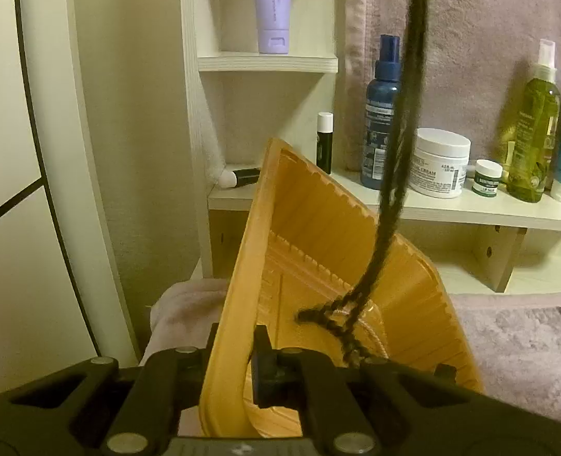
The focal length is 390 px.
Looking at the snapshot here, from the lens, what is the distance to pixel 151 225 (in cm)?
48.0

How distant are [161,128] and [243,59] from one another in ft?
0.538

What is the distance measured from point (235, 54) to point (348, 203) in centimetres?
16.5

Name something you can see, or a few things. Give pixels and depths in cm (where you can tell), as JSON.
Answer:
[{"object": "dark beaded necklace", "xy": [394, 159]}, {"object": "pink towel", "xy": [484, 14], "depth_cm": 31.7}, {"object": "pink cloth", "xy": [551, 377], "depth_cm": 26.9}, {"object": "orange plastic tray", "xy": [319, 242], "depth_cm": 33.7}]

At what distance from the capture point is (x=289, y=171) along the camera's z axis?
0.307 m

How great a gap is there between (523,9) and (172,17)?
381 millimetres

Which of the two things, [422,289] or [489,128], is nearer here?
[422,289]

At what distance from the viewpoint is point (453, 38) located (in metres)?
0.335

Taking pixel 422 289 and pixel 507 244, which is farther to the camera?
pixel 507 244

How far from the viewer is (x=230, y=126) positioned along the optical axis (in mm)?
410

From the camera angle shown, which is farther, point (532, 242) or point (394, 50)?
point (532, 242)

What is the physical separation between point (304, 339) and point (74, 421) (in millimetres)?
204

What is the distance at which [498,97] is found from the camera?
1.179ft

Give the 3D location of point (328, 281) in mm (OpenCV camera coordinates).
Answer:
(42, 47, 336)

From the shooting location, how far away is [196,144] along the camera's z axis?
0.328 m

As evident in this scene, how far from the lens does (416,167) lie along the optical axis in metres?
0.365

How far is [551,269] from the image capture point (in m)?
0.431

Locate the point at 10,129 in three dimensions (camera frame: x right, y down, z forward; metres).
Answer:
(-0.284, -0.108, 0.326)
